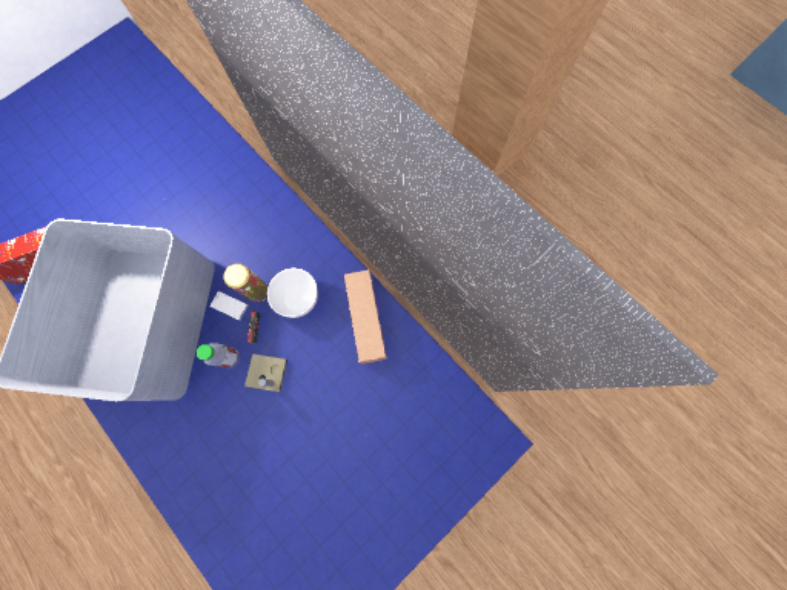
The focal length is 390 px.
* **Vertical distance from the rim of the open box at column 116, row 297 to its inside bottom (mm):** 176
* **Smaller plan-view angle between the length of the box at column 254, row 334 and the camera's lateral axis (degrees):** 88
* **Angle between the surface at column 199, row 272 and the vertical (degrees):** 0
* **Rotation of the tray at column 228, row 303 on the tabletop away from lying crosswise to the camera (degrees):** 25
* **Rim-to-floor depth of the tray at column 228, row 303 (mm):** 8
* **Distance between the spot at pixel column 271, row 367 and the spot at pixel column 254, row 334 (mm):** 85
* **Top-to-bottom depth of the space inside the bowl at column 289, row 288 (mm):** 52
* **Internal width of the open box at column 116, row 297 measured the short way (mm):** 258
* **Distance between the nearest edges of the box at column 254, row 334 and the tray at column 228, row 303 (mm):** 25
